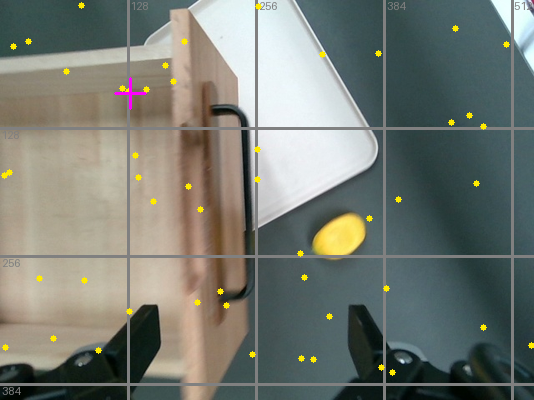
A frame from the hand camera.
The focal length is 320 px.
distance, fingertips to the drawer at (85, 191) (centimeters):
30
